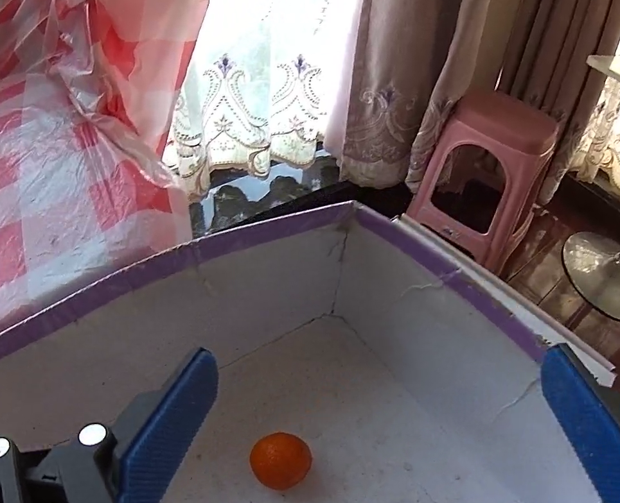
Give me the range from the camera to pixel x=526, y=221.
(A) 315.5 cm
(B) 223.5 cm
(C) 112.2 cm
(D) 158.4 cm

(C)

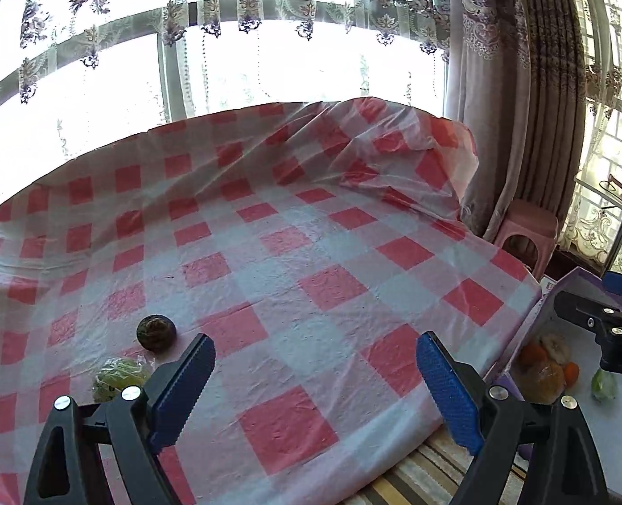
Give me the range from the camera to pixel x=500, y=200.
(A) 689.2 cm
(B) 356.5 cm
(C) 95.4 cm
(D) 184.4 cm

(C)

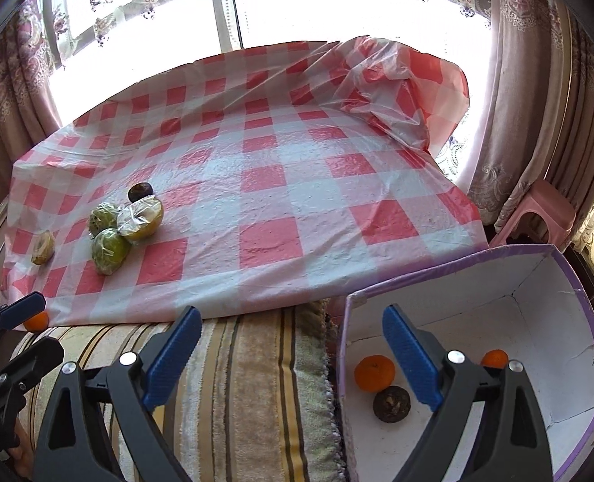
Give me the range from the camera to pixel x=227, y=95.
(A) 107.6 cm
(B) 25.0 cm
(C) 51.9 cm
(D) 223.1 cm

(C)

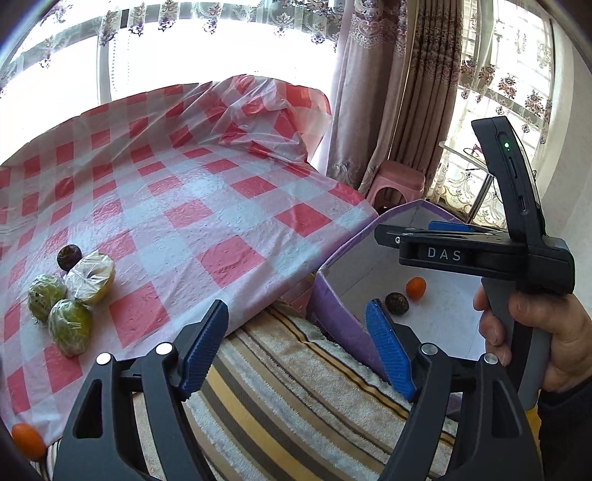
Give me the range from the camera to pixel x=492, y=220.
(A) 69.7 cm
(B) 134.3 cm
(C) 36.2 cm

(B)

